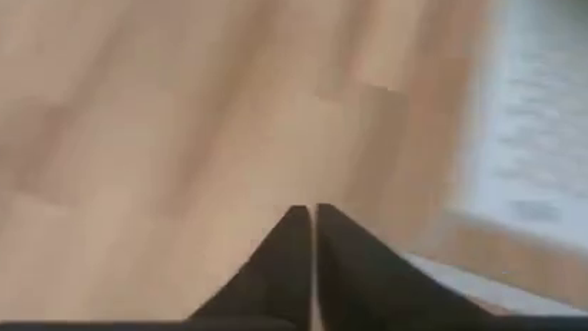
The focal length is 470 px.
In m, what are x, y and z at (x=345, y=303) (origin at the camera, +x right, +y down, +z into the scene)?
(0.008, 0.023, 0.079)

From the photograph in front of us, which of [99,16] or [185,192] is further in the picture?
[99,16]

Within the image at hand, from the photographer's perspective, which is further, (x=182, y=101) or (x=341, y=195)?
(x=182, y=101)

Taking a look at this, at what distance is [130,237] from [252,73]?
16.7cm

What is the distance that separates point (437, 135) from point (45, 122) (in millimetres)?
327

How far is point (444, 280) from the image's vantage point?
0.341m

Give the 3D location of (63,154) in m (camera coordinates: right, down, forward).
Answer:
(-0.190, -0.009, 0.376)

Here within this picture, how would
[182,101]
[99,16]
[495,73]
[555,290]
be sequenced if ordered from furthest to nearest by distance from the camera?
1. [99,16]
2. [182,101]
3. [555,290]
4. [495,73]

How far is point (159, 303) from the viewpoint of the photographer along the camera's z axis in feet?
1.104

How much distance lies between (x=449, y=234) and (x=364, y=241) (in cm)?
28.8

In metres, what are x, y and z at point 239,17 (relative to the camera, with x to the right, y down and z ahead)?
(-0.050, -0.135, 0.420)

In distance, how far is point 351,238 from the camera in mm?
88

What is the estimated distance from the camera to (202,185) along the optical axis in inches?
14.42

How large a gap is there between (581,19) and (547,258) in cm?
18.4

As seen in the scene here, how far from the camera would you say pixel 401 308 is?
0.209 ft

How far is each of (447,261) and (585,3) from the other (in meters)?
0.190

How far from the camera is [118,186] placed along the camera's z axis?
366 mm

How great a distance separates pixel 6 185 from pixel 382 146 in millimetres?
306

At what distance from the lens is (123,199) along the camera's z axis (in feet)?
1.189

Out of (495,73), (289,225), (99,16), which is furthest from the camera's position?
(99,16)

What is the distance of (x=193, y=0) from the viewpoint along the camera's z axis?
427 millimetres

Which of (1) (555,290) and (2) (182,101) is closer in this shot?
(1) (555,290)

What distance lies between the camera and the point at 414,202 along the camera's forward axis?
362mm
